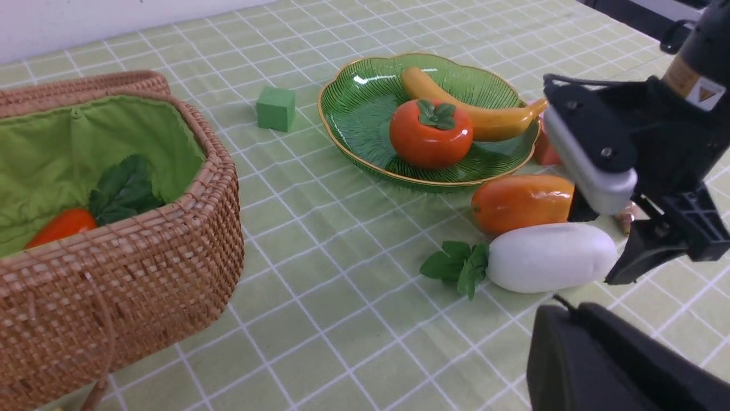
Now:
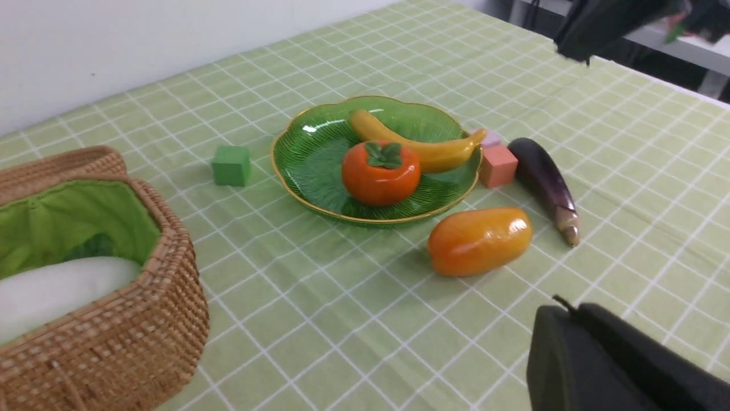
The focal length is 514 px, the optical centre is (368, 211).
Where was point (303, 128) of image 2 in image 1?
[353, 78]
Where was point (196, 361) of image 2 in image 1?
[227, 298]
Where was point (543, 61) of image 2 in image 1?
[607, 42]
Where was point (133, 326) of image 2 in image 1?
[170, 249]
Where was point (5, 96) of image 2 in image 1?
[52, 11]
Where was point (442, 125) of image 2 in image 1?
[497, 93]
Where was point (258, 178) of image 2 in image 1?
[301, 126]
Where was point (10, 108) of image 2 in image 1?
[55, 25]
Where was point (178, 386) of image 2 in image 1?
[206, 320]
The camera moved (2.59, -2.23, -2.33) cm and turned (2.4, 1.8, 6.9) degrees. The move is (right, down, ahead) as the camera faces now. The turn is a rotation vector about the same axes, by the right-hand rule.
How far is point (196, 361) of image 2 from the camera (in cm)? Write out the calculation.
Match in image 1: (227, 298)
Lens distortion: small
Without the rotation = (227, 298) rotated by (-2.4, -1.8, -6.9) degrees = (221, 339)
Disparity in x = 221 - 196 = 25 px
Pixels from centre = 221 - 368 = -147 px
Depth = (focal length × move right - pixels from centre × move ahead) / disparity = (514 × 2.59 - (-147) × (-2.33)) / 25 = (1331.26 - 342.51) / 25 = 988.75 / 25 = 39.5 cm
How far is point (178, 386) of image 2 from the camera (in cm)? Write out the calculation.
Match in image 1: (206, 320)
Lens distortion: small
Without the rotation = (206, 320) rotated by (-2.4, -1.8, -6.9) degrees = (202, 364)
Disparity in x = 202 - 178 = 24 px
Pixels from centre = 202 - 368 = -166 px
Depth = (focal length × move right - pixels from centre × move ahead) / disparity = (514 × 2.59 - (-166) × (-2.33)) / 24 = (1331.26 - 386.78) / 24 = 944.48 / 24 = 39.4 cm
